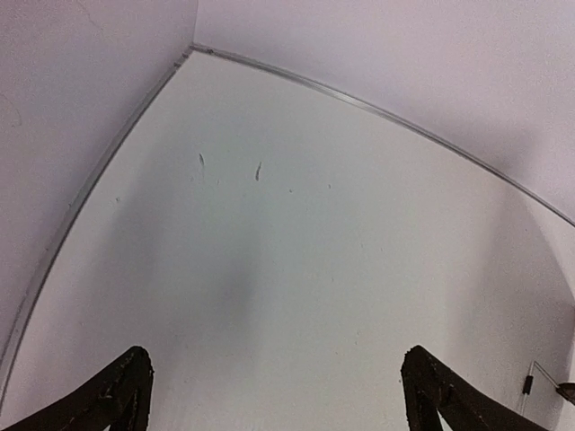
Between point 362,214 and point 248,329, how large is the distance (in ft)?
0.601

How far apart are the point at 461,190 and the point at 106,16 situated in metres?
0.517

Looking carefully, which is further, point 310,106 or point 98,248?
point 310,106

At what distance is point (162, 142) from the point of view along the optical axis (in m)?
0.323

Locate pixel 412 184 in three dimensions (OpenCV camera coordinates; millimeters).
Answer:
(184, -36, 395)

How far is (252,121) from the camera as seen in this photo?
373mm

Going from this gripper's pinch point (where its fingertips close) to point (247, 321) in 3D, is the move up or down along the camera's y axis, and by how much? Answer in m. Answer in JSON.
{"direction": "down", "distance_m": 0.045}

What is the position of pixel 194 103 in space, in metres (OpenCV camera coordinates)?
(-0.109, -0.136, 0.365)

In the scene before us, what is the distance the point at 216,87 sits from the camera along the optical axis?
0.393 m

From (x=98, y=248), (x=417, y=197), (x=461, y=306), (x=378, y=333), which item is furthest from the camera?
(x=417, y=197)

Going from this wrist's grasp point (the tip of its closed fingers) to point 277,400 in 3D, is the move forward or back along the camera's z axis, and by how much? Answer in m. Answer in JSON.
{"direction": "forward", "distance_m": 0.129}

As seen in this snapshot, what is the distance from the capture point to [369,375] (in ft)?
0.823

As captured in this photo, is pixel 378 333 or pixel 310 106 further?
pixel 310 106

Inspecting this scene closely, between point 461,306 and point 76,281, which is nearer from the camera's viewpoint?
point 76,281

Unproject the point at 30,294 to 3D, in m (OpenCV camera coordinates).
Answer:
(-0.227, 0.077, 0.208)

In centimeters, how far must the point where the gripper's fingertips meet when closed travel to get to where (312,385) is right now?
17.7

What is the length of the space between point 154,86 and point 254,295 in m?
0.303

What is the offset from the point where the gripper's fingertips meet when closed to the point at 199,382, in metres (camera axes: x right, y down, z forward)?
(-0.066, 0.087, 0.122)

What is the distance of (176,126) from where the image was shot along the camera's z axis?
340 mm

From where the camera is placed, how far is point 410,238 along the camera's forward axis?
1.132 feet

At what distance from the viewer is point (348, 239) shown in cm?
32.1

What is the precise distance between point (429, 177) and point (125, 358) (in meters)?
0.440

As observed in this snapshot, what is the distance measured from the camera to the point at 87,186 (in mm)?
277

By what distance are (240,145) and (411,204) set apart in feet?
0.755

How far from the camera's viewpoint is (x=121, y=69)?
28.8 centimetres

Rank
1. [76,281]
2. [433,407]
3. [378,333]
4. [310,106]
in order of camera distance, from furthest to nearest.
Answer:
[310,106]
[378,333]
[76,281]
[433,407]

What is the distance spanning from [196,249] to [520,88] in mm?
557
